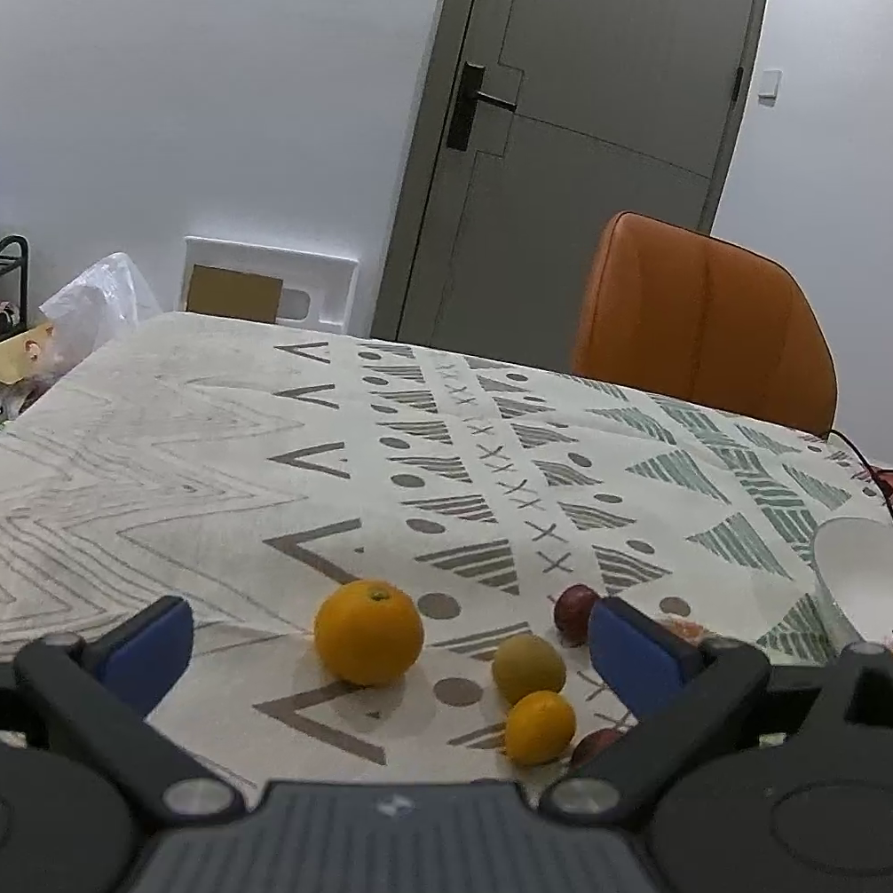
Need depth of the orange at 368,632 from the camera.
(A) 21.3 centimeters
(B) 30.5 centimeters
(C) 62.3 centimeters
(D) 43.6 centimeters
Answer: A
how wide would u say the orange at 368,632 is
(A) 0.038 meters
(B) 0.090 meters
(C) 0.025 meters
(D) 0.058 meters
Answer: A
